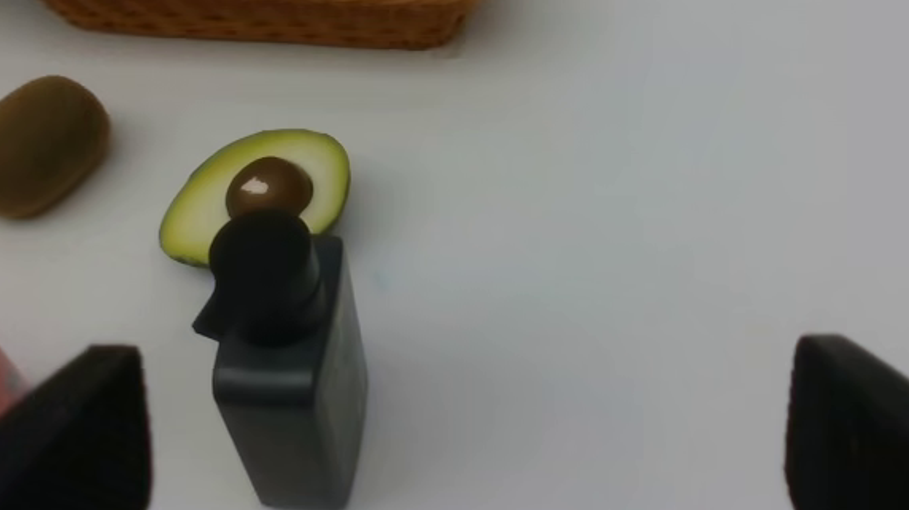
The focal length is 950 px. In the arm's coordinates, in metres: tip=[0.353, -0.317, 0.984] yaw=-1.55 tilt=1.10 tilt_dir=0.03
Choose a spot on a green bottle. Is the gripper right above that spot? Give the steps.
Green bottle: pixel (290, 370)
Where the gripper would land: below the image
Gap right in the image ≈ -0.057 m
Gap up in the image ≈ 0.092 m
Image right, in the arm's axes = (cos(yaw), sin(yaw)) = (cos(-1.55), sin(-1.55)) = (0.021, -1.000)
Image up, in the arm's axes = (-sin(yaw), cos(yaw)) = (1.000, 0.021)
Move = gap right × image right + gap up × image up = -0.057 × (0.021, -1.000) + 0.092 × (1.000, 0.021) = (0.091, 0.059) m
Goal = tip + move = (0.353, -0.317) + (0.091, 0.059) = (0.444, -0.258) m
Distance to move = √(0.091² + 0.059²) = 0.108 m
Lined up (within 0.02 m)? 0.108 ≥ 0.02, so no
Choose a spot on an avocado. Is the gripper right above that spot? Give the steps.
Avocado: pixel (256, 193)
Where the gripper would land: below the image
Gap right in the image ≈ -0.092 m
Gap up in the image ≈ 0.210 m
Image right, in the arm's axes = (cos(yaw), sin(yaw)) = (cos(-1.55), sin(-1.55)) = (0.021, -1.000)
Image up, in the arm's axes = (-sin(yaw), cos(yaw)) = (1.000, 0.021)
Move = gap right × image right + gap up × image up = -0.092 × (0.021, -1.000) + 0.210 × (1.000, 0.021) = (0.208, 0.096) m
Goal = tip + move = (0.353, -0.317) + (0.208, 0.096) = (0.561, -0.221) m
Distance to move = √(0.208² + 0.096²) = 0.229 m
Lined up (within 0.02 m)? 0.229 ≥ 0.02, so no
